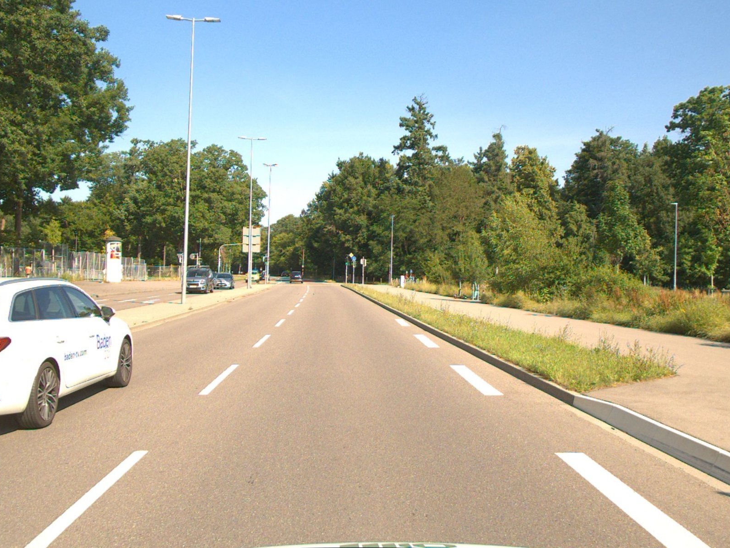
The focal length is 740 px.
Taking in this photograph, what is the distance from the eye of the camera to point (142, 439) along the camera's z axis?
6822mm

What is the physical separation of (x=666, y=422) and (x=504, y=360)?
531 centimetres

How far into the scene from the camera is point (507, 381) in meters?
10.5

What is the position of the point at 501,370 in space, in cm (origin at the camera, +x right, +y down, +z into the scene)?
(216, 146, 1167)

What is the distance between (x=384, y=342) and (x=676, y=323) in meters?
9.00

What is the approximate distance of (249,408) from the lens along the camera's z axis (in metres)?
8.46

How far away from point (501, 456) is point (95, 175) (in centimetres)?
5138

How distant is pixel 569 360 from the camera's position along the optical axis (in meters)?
11.0

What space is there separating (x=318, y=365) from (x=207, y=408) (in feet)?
13.5

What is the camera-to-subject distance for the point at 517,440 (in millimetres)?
6747

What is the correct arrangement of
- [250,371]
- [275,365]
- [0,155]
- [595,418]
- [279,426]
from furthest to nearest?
[0,155] > [275,365] > [250,371] > [595,418] > [279,426]

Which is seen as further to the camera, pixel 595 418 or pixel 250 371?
pixel 250 371

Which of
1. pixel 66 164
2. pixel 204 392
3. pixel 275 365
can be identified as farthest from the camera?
pixel 66 164

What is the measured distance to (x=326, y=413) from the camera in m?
8.10

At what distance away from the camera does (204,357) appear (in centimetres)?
1339

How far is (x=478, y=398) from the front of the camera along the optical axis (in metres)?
9.14

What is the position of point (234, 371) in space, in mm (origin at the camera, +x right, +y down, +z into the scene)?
(-2029, 1451, 11453)

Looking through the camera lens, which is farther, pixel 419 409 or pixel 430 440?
pixel 419 409

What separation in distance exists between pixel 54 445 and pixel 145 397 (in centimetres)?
255

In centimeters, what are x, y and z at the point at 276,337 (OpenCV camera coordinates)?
(-212, 144, 1761)

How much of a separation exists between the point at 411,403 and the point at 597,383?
2475mm

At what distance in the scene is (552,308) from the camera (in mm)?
30383
